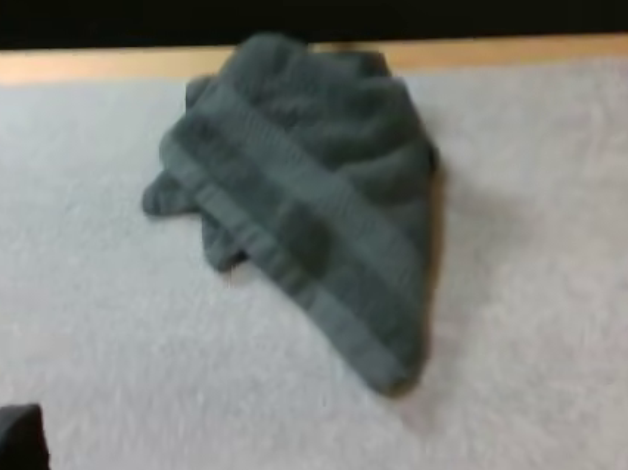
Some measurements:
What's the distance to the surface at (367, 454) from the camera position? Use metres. I'd say 0.481 m.
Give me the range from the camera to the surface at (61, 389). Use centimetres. It's roughly 54.6 cm from the lens.
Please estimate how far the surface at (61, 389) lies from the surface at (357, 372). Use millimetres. 182 mm or so.
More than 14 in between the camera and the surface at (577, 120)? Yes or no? yes
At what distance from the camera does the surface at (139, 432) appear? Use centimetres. Roughly 51.1 cm.
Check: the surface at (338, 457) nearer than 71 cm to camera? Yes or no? yes
